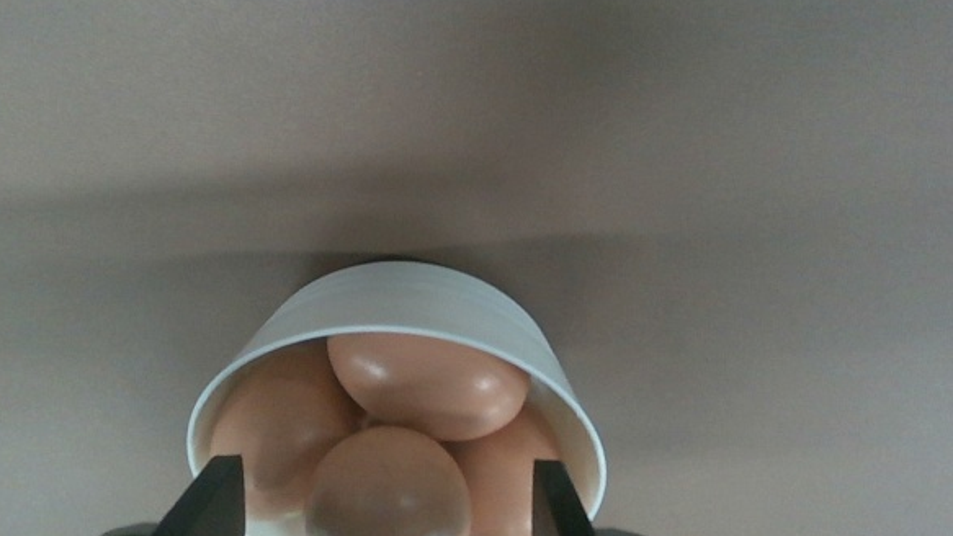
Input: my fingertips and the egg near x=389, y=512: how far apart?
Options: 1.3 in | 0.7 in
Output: 0.7 in
